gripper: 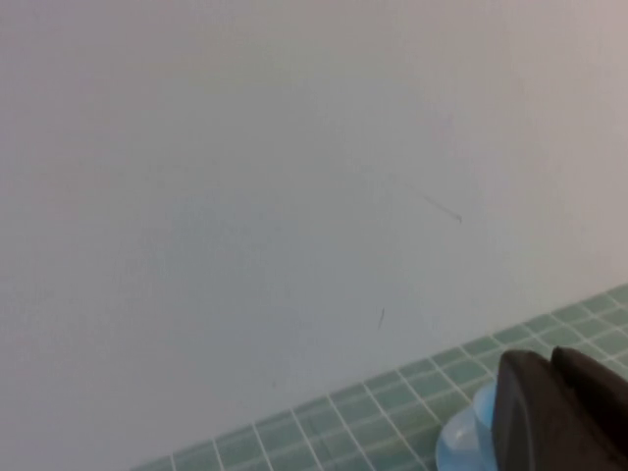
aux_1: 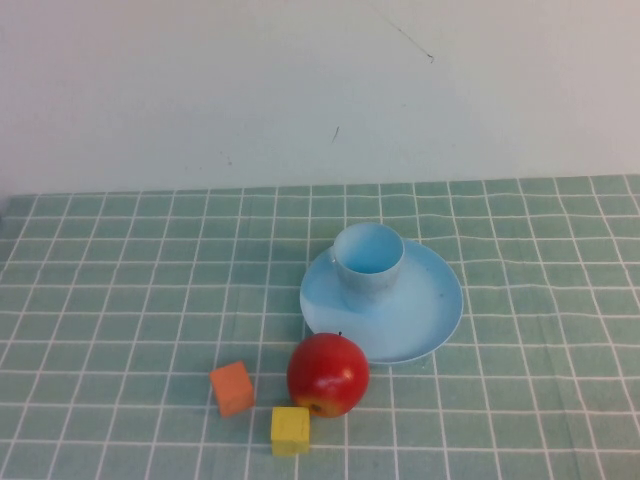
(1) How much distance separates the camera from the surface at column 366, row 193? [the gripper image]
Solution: 0.661 meters
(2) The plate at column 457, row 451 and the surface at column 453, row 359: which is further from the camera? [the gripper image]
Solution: the surface at column 453, row 359
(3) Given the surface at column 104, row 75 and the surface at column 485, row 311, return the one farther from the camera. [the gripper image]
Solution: the surface at column 485, row 311
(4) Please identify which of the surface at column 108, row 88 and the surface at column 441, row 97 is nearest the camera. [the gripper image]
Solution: the surface at column 108, row 88
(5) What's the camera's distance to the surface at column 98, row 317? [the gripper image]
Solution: 0.594 meters
